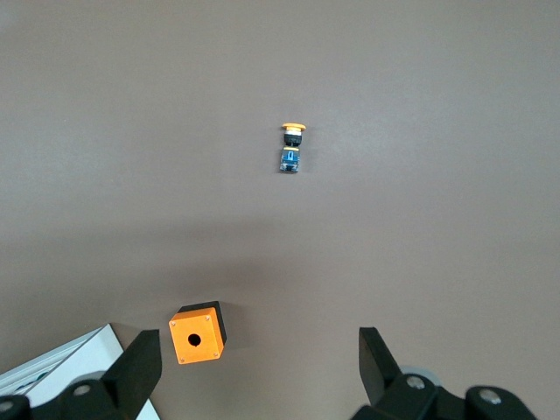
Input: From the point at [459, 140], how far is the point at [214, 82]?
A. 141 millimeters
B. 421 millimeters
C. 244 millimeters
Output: B
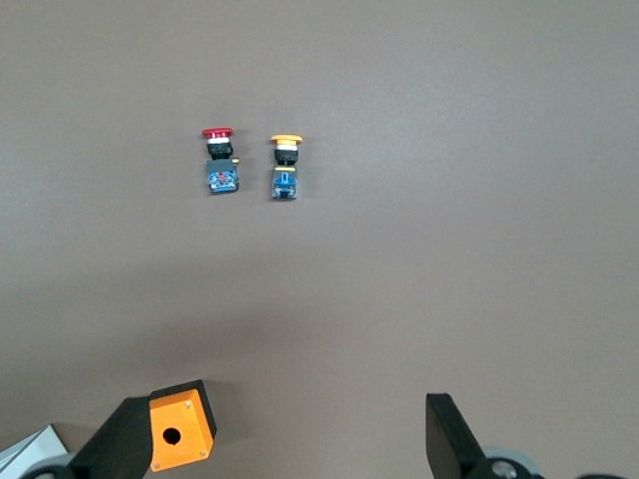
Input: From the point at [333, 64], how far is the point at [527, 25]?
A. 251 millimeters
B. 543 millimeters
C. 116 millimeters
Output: A
